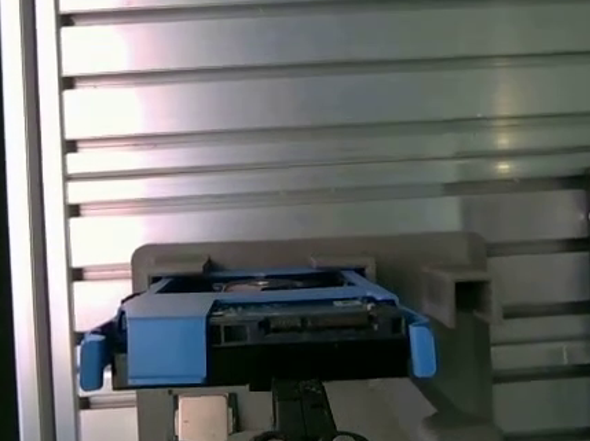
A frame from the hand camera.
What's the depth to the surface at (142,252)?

approximately 12.9 inches

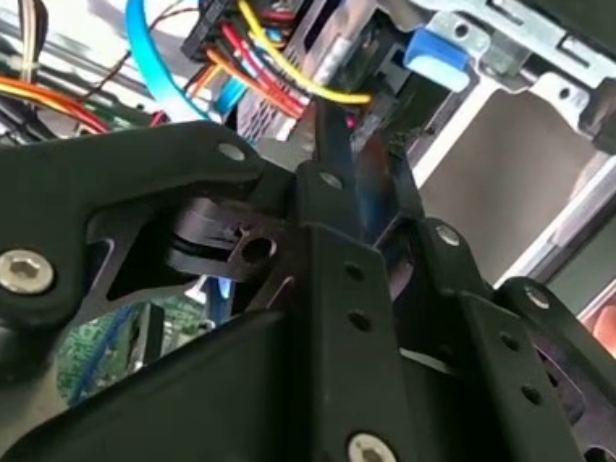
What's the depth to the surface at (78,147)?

approximately 3.7 inches

